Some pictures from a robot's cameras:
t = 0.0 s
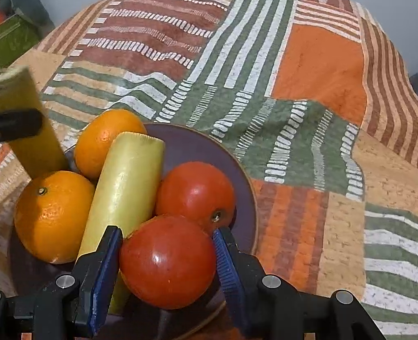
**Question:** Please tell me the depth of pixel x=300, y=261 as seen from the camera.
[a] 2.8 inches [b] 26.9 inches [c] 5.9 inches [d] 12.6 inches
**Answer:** [c]

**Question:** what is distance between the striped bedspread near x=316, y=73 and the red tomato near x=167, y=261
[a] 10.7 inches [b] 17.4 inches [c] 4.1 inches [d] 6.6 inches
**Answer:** [a]

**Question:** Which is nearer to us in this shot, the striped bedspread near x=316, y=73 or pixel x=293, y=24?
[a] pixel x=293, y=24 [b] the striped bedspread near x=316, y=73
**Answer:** [b]

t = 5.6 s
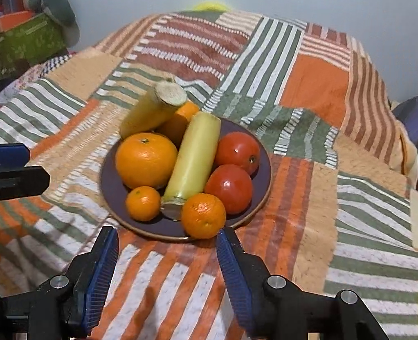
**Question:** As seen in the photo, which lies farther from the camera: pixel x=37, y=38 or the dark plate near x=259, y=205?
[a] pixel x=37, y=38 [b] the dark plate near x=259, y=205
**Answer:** [a]

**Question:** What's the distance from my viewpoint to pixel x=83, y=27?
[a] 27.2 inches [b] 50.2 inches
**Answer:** [b]

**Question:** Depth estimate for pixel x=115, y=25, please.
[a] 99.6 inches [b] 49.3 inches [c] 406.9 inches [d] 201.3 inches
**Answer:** [b]

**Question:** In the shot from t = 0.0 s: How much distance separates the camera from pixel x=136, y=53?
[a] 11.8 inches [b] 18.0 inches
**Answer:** [a]

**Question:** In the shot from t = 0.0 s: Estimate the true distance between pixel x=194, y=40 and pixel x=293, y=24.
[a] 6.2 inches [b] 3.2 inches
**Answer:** [a]

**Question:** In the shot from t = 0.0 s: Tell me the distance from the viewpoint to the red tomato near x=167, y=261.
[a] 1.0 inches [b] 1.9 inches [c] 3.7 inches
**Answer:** [c]

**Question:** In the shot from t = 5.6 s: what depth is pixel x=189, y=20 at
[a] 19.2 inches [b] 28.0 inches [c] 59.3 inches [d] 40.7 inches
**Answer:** [a]

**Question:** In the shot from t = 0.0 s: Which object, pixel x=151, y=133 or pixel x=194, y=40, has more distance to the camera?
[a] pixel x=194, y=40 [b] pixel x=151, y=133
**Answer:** [a]

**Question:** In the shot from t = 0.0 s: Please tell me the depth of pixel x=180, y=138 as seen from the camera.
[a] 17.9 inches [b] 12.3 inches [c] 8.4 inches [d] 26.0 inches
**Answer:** [c]

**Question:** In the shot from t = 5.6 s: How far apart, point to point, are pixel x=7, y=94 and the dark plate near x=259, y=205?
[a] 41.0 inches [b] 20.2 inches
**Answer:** [a]

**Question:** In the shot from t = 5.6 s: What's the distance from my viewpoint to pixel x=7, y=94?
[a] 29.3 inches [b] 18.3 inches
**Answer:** [a]

